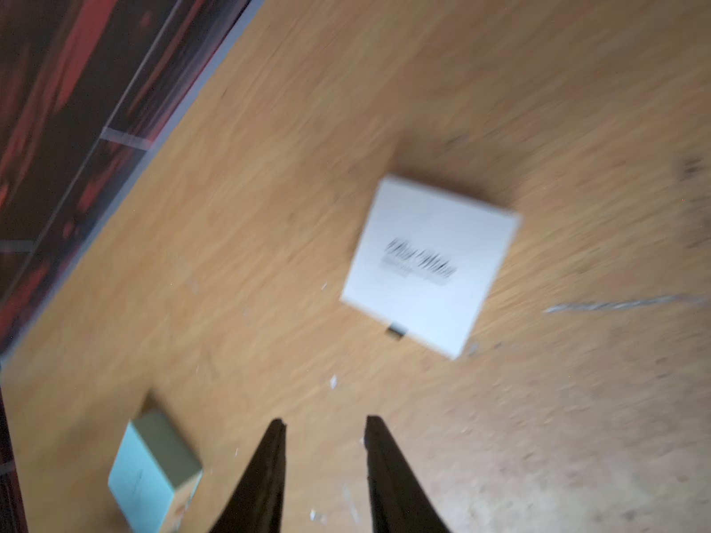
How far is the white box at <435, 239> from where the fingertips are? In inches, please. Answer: 5
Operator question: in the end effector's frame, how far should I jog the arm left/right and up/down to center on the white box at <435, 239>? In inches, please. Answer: 3 right / 1 up
